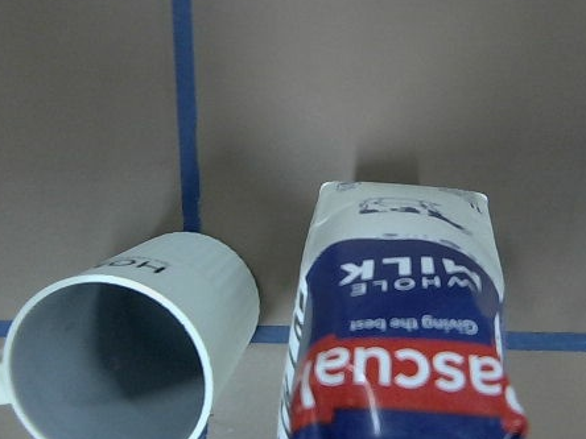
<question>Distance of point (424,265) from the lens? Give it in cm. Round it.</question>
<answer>About 16 cm.</answer>
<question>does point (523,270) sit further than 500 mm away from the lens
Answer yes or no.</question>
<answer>no</answer>
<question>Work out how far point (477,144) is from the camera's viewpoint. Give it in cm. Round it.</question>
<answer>Somewhere near 29 cm.</answer>
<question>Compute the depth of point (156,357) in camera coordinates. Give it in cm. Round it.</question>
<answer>The depth is 34 cm.</answer>
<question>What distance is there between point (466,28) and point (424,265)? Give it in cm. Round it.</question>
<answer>roughly 17 cm</answer>
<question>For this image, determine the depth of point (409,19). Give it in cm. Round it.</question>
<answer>Estimated at 29 cm.</answer>
